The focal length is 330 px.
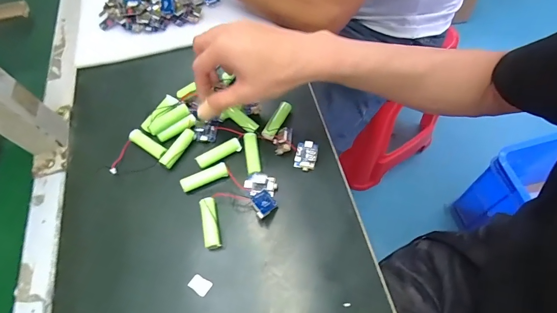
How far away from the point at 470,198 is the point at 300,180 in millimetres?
893

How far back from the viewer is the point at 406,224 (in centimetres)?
114.6

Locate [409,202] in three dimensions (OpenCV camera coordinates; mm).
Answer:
(455, 162, 1143)

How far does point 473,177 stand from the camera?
41.63 inches

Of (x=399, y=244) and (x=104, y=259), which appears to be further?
(x=399, y=244)

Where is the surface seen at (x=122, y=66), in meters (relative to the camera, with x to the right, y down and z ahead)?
(-0.222, -0.128, 0.468)

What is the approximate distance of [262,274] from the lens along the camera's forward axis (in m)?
0.308

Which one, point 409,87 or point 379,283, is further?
point 409,87

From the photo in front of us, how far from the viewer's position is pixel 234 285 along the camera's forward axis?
30.4 centimetres

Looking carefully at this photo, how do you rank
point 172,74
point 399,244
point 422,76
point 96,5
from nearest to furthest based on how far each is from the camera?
point 422,76 < point 172,74 < point 96,5 < point 399,244

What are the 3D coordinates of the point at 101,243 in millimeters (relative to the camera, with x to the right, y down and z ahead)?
(-183, 89, 338)

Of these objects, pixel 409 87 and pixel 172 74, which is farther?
pixel 172 74

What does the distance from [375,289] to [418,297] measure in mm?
158

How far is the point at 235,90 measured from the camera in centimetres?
31.1

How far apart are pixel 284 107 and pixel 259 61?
0.341ft

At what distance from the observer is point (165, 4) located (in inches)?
18.73

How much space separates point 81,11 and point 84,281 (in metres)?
0.424

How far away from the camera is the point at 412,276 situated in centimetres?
43.0

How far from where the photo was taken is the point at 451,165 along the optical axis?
1.078m

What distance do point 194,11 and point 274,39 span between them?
0.821ft

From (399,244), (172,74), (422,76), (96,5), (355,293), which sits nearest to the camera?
(355,293)

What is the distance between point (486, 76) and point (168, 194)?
14.34 inches

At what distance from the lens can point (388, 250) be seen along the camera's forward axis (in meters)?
1.143
